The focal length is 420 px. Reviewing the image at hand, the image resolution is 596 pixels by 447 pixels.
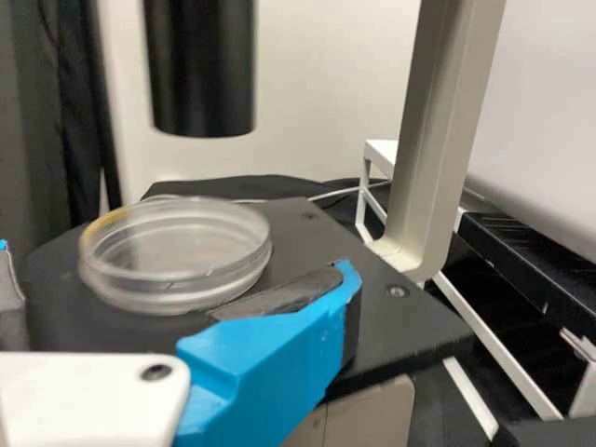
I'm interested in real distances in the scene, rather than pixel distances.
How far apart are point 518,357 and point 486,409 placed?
71mm

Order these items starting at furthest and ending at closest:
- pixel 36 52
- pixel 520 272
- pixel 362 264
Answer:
pixel 36 52, pixel 520 272, pixel 362 264

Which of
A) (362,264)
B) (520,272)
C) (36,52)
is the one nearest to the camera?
(362,264)

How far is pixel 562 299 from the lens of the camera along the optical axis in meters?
0.26

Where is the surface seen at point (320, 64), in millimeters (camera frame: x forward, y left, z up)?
(807, -50, 298)

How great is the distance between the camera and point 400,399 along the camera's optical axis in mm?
239

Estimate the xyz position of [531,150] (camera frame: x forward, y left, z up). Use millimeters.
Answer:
(303, -170, 50)

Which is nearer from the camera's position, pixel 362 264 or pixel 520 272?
pixel 362 264

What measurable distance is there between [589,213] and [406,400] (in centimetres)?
15.7

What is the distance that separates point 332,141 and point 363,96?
0.349 ft

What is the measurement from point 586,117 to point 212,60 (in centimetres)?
23.2

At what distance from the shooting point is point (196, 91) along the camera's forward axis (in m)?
0.16

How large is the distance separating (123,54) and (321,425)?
2.480ft

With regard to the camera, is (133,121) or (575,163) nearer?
(575,163)

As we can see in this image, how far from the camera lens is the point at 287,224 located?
10.98 inches

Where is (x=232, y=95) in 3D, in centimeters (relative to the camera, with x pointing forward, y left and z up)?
(16.5, 2.4, 4.9)

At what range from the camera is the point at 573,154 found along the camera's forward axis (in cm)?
26.7

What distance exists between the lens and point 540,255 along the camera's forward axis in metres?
0.30

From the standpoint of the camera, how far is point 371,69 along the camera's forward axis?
0.82 metres

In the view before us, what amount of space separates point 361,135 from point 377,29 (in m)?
0.20

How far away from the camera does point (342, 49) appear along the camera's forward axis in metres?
0.80

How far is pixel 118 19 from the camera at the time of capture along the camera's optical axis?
2.436ft

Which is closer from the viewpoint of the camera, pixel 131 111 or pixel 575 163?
pixel 575 163
